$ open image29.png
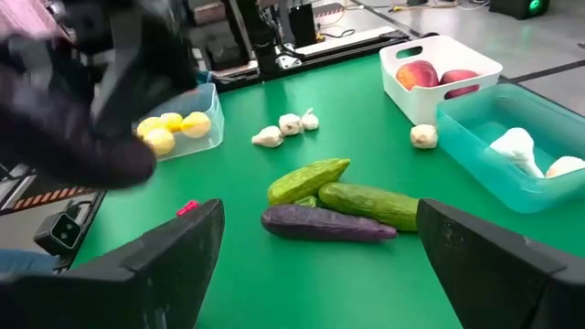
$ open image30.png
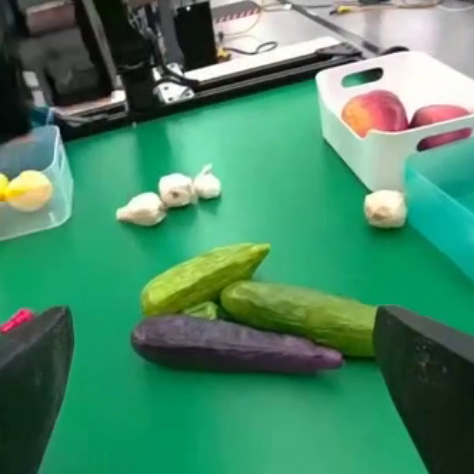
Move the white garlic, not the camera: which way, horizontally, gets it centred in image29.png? left
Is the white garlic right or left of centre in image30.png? right
